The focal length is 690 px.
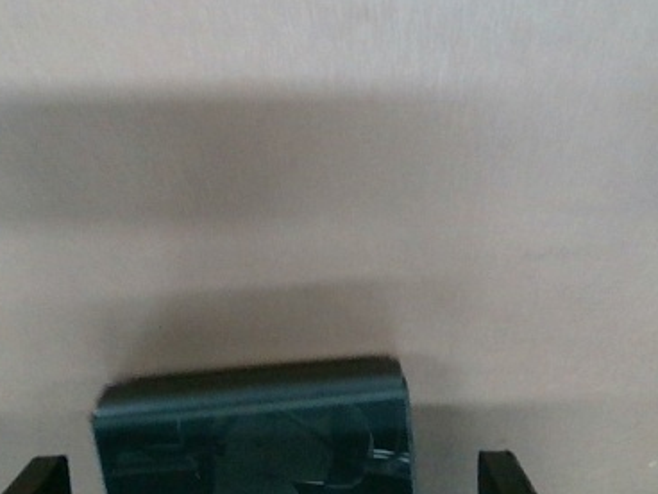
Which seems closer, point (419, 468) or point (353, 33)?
point (353, 33)

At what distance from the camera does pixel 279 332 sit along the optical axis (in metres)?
0.160

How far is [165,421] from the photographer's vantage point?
0.149m

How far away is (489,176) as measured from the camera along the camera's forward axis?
0.496 ft

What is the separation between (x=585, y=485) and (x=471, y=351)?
0.046 m

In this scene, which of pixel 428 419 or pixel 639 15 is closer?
pixel 639 15

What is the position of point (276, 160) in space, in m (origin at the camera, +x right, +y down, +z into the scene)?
(-0.011, -0.019, 0.150)

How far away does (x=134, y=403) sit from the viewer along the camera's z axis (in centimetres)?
15.1

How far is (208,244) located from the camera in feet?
0.507

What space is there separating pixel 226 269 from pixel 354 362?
1.43 inches

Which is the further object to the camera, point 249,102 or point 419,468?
point 419,468

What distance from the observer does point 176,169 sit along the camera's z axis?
150 mm

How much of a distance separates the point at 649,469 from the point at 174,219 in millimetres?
128

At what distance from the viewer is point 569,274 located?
0.516 feet

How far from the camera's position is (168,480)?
0.152 m

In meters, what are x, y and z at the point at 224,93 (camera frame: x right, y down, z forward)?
(-0.022, -0.033, 0.146)

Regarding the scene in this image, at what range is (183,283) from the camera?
15.7cm

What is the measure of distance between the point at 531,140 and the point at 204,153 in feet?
0.233

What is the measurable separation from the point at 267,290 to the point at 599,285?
7.5 centimetres

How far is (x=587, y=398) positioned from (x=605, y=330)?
0.017m

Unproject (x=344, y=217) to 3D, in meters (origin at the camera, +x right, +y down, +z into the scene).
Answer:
(0.003, -0.007, 0.153)
